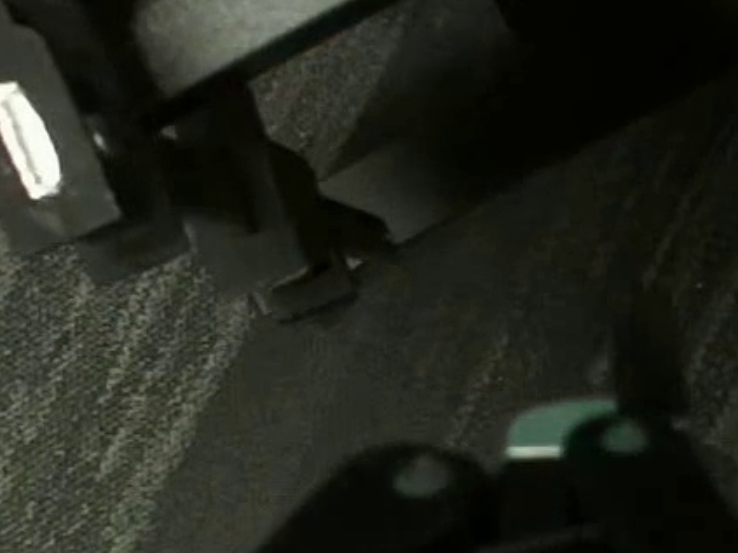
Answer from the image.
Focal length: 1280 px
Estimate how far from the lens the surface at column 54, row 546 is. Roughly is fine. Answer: 124 cm.
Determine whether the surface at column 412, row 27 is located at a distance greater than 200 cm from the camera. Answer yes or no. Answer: No.
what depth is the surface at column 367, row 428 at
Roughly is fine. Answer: 117 cm.
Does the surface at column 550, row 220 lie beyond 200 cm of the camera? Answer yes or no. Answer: No.
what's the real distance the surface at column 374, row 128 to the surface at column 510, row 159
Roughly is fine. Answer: 13 cm.
